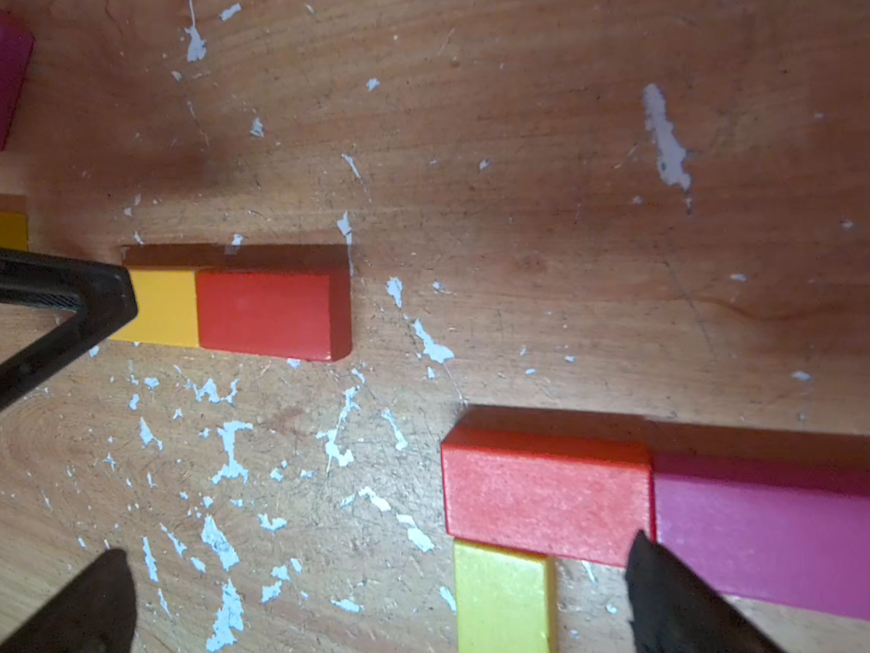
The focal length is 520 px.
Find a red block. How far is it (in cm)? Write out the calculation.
Location: (543, 494)
Edge pixels: (444, 487), (651, 507)
Size in pixels = √((651 - 444)² + (507 - 487)²) = 208 px
Actual size ≈ 5.8 cm
Distance = focal length · actual size / size in pixels = 520 · 5.8 / 208 = 14.5 cm
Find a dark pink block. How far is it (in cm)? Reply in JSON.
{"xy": [824, 539], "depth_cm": 12.1}
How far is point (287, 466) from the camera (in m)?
0.209
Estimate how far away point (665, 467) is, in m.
0.139
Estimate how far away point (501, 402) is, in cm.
16.8
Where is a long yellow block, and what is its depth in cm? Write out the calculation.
Location: (502, 581)
Edge pixels: (458, 647), (553, 644)
Size in pixels = √((553 - 458)² + (647 - 644)²) = 95 px
Actual size ≈ 3.0 cm
Distance = focal length · actual size / size in pixels = 520 · 3.0 / 95 = 16.4 cm
